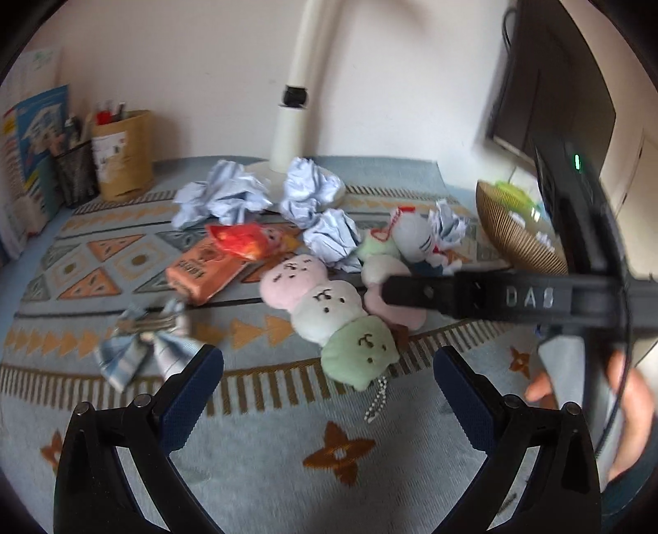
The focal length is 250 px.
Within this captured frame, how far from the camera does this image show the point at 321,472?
0.11 meters

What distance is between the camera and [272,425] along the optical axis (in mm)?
126

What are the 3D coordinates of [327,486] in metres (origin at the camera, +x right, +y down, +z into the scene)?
(0.001, 0.118, 0.103)

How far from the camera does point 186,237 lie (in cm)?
23.1

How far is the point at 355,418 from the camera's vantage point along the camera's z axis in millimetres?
138

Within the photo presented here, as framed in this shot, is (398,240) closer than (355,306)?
No

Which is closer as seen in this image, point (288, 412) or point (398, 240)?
point (288, 412)

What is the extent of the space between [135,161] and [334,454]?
0.38 m

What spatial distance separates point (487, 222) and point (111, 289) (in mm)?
455

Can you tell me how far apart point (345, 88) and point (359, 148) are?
0.393ft

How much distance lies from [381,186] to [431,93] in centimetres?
22.9

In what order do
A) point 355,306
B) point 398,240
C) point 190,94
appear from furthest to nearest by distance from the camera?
1. point 190,94
2. point 398,240
3. point 355,306

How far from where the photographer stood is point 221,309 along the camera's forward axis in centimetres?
17.9

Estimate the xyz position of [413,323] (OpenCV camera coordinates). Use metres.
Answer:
(0.066, 0.037, 0.179)

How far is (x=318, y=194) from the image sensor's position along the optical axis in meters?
0.26

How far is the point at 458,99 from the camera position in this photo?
38.0 centimetres

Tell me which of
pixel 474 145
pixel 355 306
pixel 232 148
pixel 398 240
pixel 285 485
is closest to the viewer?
pixel 285 485

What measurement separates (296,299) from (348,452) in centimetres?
10.7

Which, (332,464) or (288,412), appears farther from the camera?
(288,412)

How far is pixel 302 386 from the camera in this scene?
0.489 feet

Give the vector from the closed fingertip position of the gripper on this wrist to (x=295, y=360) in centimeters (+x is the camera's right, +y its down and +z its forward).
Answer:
(-2.0, 2.3, 3.2)

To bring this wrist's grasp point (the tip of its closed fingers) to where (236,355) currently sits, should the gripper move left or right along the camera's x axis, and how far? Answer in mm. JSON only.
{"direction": "left", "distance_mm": 60}

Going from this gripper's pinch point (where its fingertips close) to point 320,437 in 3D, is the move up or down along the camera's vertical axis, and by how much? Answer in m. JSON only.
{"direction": "down", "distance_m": 0.061}

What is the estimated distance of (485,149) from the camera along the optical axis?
0.48m

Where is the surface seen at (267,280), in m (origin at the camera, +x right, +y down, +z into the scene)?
(-0.042, 0.005, 0.180)

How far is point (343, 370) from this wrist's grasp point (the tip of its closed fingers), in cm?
2.7

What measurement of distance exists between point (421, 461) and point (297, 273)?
0.16 metres
